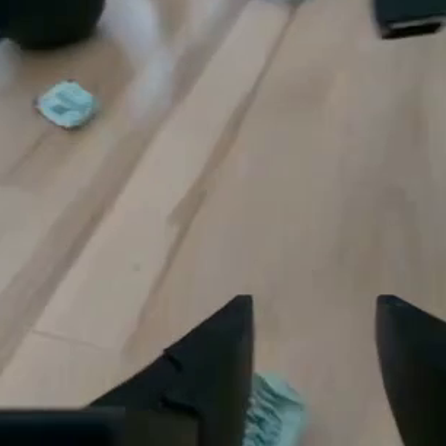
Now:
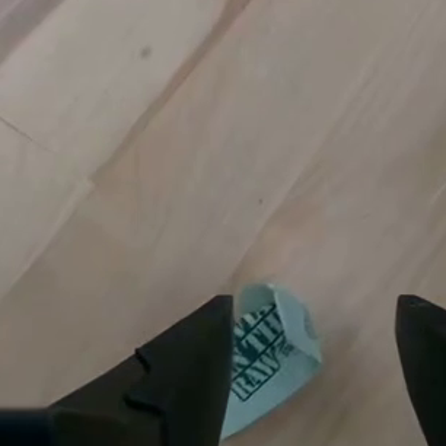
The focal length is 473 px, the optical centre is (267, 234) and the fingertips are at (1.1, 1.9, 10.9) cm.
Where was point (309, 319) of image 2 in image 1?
[293, 389]
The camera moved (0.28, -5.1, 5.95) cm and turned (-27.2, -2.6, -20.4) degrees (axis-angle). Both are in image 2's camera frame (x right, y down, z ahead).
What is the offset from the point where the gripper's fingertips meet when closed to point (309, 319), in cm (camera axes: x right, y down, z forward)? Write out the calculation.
In image 1: (293, 389)
Lens distortion: small
Without the rotation = (293, 389) rotated by (27.2, 2.6, 20.4) degrees = (299, 166)
Parallax in y = 166 − 319 = -153 px
Pixels from centre = 166 − 234 = -68 px
Depth = (focal length × move down − pixels from centre × move ahead) ÷ parallax = (473 × (-5.1) − (-68) × 5.95) ÷ (-153) = (-2412.3 − (-404.6)) ÷ (-153) = -2007.7 ÷ (-153) = 13.1 cm
Right of the camera = (x − centre x) × depth ÷ focal length = (309 − 267) × 13.1 ÷ 473 = 1.2 cm
Down from the camera = (y − centre y) × depth ÷ focal length = (319 − 234) × 13.1 ÷ 473 = 2.4 cm
Offset = (right, down, depth) − fingertips = (1.2, 2.4, 13.1) − (1.1, 1.9, 10.9) = (0.1, 0.5, 2.2) cm
Between the fingers? no
